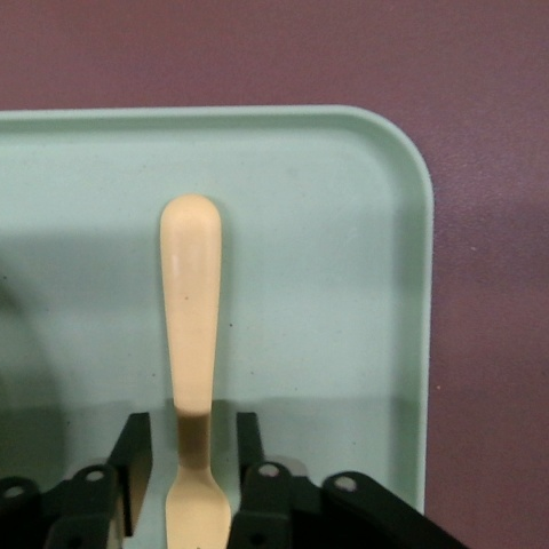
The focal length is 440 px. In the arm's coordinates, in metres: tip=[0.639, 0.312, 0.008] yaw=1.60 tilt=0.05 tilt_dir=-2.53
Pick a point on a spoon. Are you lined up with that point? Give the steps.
Spoon: pixel (198, 506)
Where the gripper would land: (193, 437)
Gap right in the picture ~ 0.002 m
Gap up in the picture ~ -0.024 m
Picture right, in the arm's axes = (cos(yaw), sin(yaw)) = (cos(1.60), sin(1.60)) = (-0.029, 1.000)
Picture up, in the arm's axes = (-sin(yaw), cos(yaw)) = (-1.000, -0.029)
Move = gap right * picture right + gap up * picture up = 0.002 * (-0.029, 1.000) + (-0.024) * (-1.000, -0.029) = (0.024, 0.003) m
New position = tip + move = (0.639, 0.312) + (0.024, 0.003) = (0.663, 0.315) m
Length of the move = sqrt(0.024**2 + 0.003**2) = 0.024 m
Lined up (within 0.02 m)? 0.024 >= 0.02, so no
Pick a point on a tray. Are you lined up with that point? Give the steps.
Tray: pixel (17, 217)
Where the gripper would land: (193, 437)
Gap right in the picture ~ -0.064 m
Gap up in the picture ~ 0.081 m
Picture right, in the arm's axes = (cos(yaw), sin(yaw)) = (cos(1.60), sin(1.60)) = (-0.029, 1.000)
Picture up, in the arm's axes = (-sin(yaw), cos(yaw)) = (-1.000, -0.029)
Move = gap right * picture right + gap up * picture up = -0.064 * (-0.029, 1.000) + 0.081 * (-1.000, -0.029) = (-0.079, -0.066) m
New position = tip + move = (0.639, 0.312) + (-0.079, -0.066) = (0.560, 0.246) m
Length of the move = sqrt((-0.079)**2 + (-0.066)**2) = 0.103 m
Lined up (within 0.02 m)? 0.103 >= 0.02, so no
